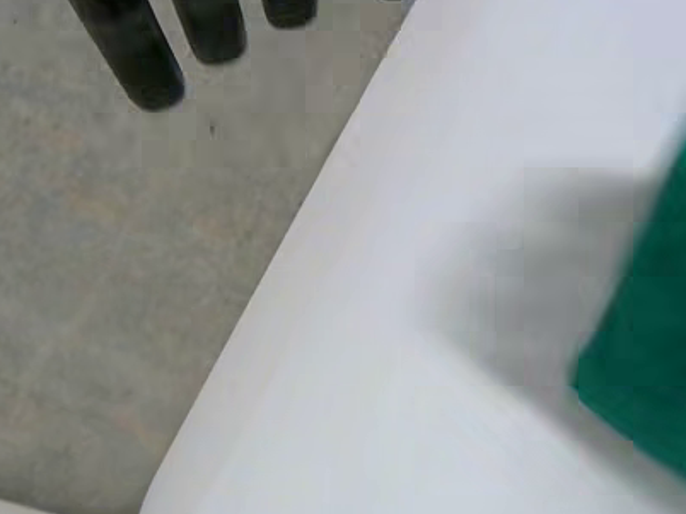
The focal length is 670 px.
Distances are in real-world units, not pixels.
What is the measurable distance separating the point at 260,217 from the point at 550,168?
0.369m

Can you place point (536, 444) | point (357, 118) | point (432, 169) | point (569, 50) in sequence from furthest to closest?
point (357, 118), point (432, 169), point (569, 50), point (536, 444)

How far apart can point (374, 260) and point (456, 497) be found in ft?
0.613

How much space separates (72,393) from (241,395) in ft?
0.591

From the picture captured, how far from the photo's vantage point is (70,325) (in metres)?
0.586

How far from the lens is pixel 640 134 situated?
0.234 meters

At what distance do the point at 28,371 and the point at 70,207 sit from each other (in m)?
0.142

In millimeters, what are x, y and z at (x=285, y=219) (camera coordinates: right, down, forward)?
(-50, -34, 615)

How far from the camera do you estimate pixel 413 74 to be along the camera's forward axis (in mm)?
503

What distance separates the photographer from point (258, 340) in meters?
0.532

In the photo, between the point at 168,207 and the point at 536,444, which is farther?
the point at 168,207

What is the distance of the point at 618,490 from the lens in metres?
0.176

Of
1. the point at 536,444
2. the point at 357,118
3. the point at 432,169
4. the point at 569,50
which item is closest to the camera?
the point at 536,444

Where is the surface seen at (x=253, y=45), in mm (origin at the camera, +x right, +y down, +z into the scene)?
(-74, -180, 578)

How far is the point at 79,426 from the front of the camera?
0.606 meters

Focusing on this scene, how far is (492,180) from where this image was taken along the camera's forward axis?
31.6cm

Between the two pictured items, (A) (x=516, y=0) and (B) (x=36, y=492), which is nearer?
(A) (x=516, y=0)

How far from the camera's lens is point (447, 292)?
306 millimetres

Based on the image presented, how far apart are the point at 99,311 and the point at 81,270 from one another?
0.038 m

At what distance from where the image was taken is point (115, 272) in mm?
587

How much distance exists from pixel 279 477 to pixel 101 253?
11.32 inches

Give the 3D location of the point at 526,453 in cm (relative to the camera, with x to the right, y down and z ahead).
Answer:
(6.0, 6.4, 21.4)

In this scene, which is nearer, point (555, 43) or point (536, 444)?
point (536, 444)
